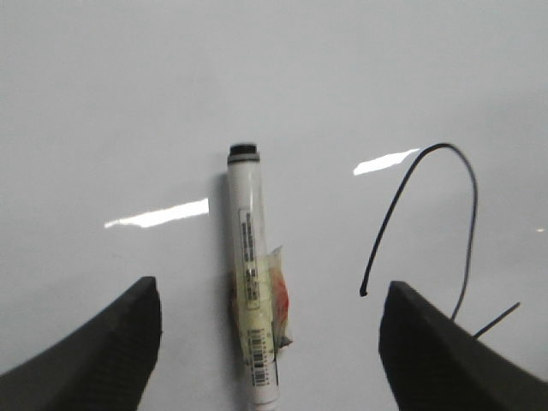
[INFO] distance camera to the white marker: 18.5 cm
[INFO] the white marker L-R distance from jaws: 0.8 cm left
